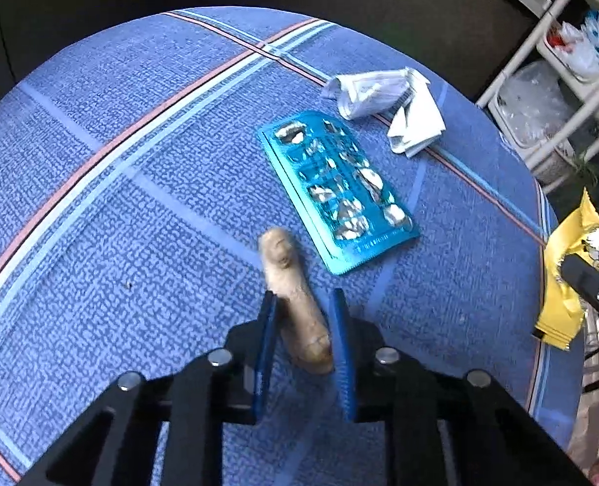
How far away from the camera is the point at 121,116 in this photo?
0.506 ft

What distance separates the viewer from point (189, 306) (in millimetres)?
126

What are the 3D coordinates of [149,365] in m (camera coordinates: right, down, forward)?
(-0.063, 0.053, 0.109)

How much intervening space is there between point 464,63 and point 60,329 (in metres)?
1.27

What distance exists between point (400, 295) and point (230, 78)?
0.19 meters

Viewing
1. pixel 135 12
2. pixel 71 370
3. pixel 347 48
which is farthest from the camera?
pixel 135 12

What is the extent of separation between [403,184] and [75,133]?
22.0 cm

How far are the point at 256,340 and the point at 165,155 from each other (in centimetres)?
11.7

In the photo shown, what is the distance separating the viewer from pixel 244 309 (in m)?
0.13

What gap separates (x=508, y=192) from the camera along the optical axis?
0.24 meters

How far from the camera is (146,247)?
0.13 meters

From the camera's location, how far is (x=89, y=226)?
12.4 centimetres

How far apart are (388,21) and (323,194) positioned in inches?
37.97

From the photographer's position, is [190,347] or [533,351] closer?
[190,347]

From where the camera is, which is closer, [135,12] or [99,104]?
[99,104]

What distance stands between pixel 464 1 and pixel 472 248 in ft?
3.29

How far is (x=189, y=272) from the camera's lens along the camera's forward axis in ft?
0.43

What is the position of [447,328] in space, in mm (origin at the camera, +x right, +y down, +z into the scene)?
(86, 51, 157)

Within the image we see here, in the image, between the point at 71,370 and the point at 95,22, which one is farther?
the point at 95,22

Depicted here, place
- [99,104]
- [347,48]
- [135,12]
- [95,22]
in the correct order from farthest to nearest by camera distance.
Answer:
[135,12] → [95,22] → [347,48] → [99,104]

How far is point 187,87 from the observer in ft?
0.59

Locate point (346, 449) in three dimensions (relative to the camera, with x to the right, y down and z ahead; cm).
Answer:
(2.1, 9.6, 11.5)

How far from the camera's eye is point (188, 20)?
217mm
